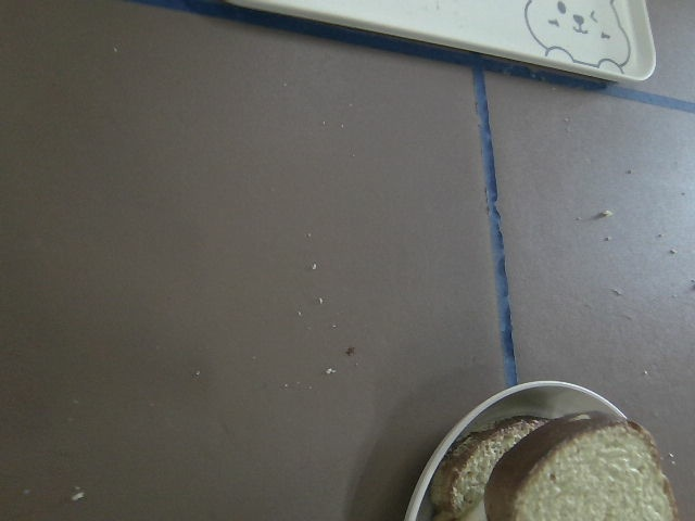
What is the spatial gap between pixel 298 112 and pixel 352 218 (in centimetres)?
6.8

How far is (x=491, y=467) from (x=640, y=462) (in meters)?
0.073

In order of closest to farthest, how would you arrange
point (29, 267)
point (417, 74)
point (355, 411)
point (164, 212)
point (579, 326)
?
point (29, 267) < point (164, 212) < point (355, 411) < point (417, 74) < point (579, 326)

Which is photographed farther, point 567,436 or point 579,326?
point 579,326

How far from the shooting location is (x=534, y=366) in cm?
32.8

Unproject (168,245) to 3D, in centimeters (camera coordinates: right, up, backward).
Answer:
(-8.8, 0.9, -24.9)

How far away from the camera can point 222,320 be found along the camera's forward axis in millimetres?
253

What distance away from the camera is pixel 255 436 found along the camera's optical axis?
0.820ft

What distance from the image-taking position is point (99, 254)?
0.773 feet

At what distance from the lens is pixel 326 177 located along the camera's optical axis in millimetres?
290

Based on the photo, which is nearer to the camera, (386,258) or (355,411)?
(355,411)

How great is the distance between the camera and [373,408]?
278 millimetres

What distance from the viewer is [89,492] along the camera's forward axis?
0.716ft

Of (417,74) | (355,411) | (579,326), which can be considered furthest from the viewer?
(579,326)

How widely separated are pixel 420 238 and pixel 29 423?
0.721ft

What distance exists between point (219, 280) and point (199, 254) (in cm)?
1.7

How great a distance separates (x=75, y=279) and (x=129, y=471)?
90 millimetres

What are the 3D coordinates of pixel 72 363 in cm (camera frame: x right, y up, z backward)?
(-12.2, -4.4, -22.4)

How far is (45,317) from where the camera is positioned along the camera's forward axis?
0.730 feet

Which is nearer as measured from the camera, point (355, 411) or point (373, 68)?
point (355, 411)

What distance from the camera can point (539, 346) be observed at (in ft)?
1.089

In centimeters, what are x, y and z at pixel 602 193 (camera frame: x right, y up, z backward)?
(19.3, 5.3, -38.3)

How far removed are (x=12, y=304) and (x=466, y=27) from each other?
0.318 metres
